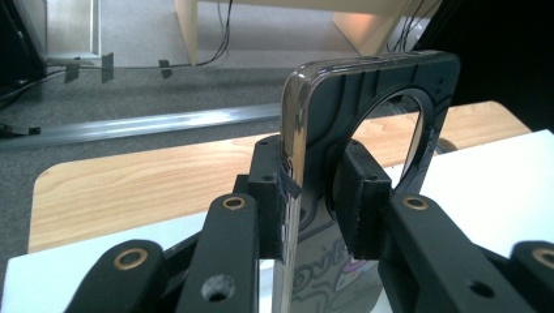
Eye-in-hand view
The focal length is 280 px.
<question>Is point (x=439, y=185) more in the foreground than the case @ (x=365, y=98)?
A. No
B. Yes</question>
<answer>A. No</answer>
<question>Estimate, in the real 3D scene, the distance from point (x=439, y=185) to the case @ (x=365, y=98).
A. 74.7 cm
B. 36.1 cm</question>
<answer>B. 36.1 cm</answer>
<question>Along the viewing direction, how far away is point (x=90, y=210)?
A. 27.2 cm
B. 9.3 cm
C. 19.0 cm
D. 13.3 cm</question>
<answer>A. 27.2 cm</answer>
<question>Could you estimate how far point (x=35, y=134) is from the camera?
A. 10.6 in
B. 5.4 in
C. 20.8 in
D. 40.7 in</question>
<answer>D. 40.7 in</answer>
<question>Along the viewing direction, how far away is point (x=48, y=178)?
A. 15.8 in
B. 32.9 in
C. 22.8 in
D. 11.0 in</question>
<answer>D. 11.0 in</answer>
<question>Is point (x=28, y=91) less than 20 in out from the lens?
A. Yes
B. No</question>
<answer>B. No</answer>
